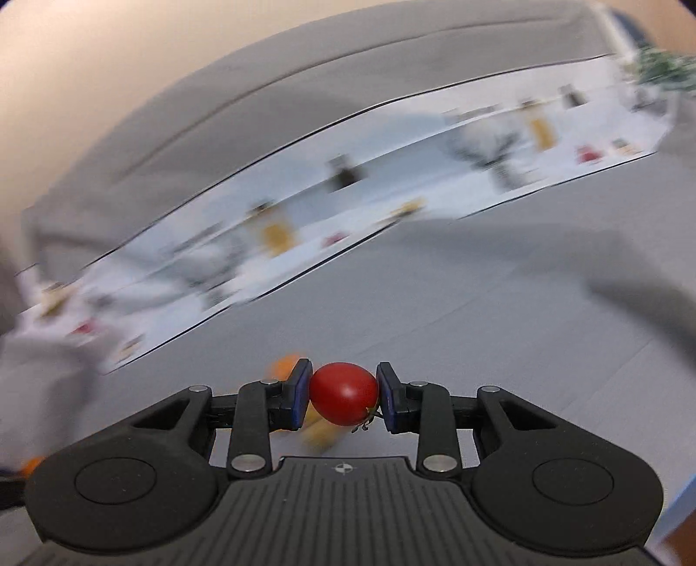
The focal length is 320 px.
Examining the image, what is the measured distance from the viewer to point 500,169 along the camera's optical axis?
56.3 cm

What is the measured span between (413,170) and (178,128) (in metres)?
0.463

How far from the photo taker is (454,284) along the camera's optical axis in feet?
1.270

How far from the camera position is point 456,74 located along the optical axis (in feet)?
1.697

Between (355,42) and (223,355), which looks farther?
(355,42)

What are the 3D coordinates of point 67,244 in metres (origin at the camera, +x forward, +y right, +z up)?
(0.535, -0.634, 0.110)

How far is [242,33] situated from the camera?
0.542 meters

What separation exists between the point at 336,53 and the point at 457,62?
0.244 meters

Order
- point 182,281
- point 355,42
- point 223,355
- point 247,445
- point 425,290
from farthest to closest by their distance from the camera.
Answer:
point 182,281
point 355,42
point 223,355
point 425,290
point 247,445

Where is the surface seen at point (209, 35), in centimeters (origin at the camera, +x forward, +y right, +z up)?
(52.9, -31.3, 59.4)

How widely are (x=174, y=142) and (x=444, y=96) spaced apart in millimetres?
528

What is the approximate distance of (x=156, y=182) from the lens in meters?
0.537

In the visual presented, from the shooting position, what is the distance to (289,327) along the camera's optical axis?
446 millimetres

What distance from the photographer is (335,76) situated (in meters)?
0.504

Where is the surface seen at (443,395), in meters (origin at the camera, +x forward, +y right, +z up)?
(0.089, 0.029, -0.030)

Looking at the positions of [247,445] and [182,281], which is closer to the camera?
[247,445]

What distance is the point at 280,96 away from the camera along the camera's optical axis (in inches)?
19.96

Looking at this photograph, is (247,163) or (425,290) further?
(247,163)

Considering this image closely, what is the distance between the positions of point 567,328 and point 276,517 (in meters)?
0.331

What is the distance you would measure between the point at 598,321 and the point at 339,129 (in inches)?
19.83

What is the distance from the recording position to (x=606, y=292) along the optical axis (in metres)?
0.276

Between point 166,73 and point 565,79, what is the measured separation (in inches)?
37.43

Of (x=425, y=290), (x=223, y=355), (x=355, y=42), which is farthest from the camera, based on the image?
(x=355, y=42)
